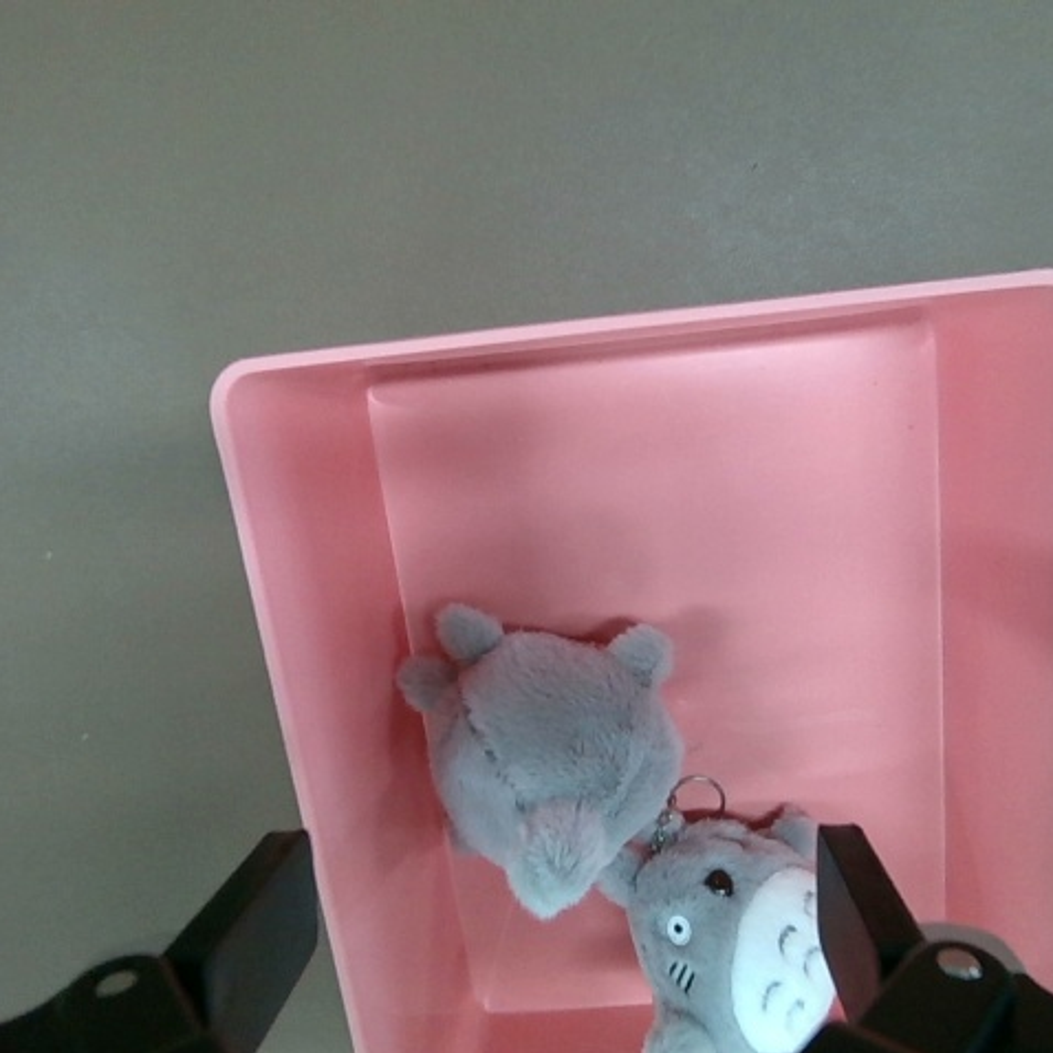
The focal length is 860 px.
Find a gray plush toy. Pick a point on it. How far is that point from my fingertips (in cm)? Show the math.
Where the fingertips would meet: pixel (565, 842), depth ≈ 16.4 cm
Gray plush toy: pixel (551, 732), depth ≈ 29.1 cm
Forward = object depth - fingertip depth = 29.1 - 16.4 = 12.7 cm
Right of the fingertips ≈ -1.3 cm
Down from the fingertips ≈ 0.9 cm
Distance = √(forward² + right² + down²) = √(12.7² + (-1.3)² + 0.9²) = 12.8 cm
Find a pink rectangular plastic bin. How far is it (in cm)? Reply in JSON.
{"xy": [833, 485], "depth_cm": 33.1}
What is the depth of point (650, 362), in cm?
32.1
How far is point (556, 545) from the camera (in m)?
0.34
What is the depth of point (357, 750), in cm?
30.3
